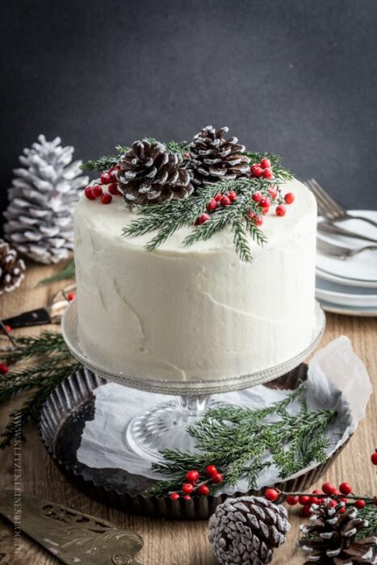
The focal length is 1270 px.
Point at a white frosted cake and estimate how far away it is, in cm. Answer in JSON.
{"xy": [195, 294], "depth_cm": 84.7}
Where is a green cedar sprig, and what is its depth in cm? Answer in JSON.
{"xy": [248, 443], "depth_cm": 92.5}
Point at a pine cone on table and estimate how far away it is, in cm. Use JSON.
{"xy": [247, 530], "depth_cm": 83.1}
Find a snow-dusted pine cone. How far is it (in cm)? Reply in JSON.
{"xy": [44, 202], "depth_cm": 126.4}
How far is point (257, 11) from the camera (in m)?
1.27
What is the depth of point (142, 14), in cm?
126.2
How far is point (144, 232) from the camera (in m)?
0.85
